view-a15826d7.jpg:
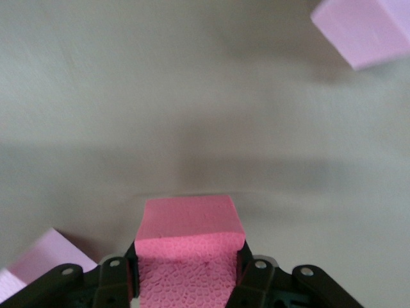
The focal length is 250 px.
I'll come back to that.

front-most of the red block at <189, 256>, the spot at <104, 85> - The red block at <189, 256>.
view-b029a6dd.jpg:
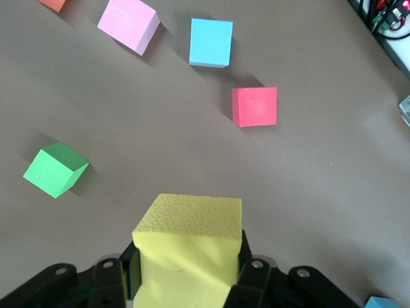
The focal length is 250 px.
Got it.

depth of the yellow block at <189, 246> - 12.7 cm.
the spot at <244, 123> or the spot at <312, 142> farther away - The spot at <312, 142>.
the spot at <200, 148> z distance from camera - 46.7 cm.
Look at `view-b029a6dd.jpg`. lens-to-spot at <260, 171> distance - 48.8 cm.
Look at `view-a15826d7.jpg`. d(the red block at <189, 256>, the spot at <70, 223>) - 13.2 cm.
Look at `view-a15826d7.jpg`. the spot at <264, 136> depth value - 22.1 cm.
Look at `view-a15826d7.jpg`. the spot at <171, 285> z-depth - 12.5 cm.
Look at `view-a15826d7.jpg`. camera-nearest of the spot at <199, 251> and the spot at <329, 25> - The spot at <199, 251>.
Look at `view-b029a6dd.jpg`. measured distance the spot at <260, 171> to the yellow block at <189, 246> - 37.9 cm.
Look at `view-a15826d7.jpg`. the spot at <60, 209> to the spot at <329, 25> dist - 27.3 cm.
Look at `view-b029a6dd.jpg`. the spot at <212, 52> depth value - 36.6 cm.
